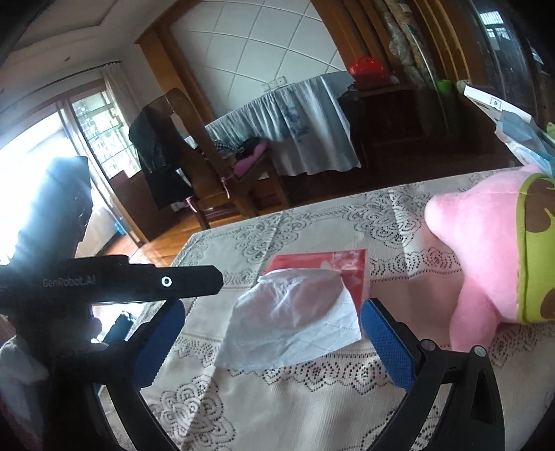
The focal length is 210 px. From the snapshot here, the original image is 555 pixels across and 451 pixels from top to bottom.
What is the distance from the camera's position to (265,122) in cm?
108.6

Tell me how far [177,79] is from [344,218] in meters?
2.419

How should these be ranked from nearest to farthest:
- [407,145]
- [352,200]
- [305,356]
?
[305,356]
[352,200]
[407,145]

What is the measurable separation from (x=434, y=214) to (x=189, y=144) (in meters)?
1.064

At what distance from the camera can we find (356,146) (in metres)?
1.016

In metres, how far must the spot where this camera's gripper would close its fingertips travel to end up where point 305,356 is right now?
0.050

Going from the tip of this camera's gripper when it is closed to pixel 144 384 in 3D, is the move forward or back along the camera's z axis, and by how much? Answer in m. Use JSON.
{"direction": "back", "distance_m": 0.073}

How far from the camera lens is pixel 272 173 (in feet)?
4.320

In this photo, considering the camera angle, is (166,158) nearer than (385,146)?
Yes

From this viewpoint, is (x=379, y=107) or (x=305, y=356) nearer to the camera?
(x=305, y=356)

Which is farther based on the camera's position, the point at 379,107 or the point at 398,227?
the point at 379,107

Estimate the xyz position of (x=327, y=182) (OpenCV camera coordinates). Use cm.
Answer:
(33.7, -34.3, 127.9)

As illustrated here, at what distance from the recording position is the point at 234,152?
3.418ft

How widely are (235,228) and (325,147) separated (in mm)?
830

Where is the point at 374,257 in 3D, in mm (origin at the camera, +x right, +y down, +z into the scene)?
(128, 26, 249)

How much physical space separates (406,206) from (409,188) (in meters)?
0.063

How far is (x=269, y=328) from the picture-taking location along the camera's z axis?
161mm

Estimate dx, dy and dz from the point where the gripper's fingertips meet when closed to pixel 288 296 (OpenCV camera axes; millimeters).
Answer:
(11, 12, 43)

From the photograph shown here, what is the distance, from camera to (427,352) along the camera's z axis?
5.7cm

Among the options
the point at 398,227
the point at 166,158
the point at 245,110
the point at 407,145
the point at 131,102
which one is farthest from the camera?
the point at 131,102

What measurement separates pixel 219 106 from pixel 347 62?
55.18 inches

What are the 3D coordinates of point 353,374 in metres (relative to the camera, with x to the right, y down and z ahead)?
(0.071, 0.123, 0.153)

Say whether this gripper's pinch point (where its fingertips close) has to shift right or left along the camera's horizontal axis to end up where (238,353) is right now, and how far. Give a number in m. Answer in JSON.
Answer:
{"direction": "left", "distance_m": 0.028}

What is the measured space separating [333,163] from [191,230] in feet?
4.548

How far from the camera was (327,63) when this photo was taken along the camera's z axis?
4.617ft

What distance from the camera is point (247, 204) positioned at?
40.78 inches

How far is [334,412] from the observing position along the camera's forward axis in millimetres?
131
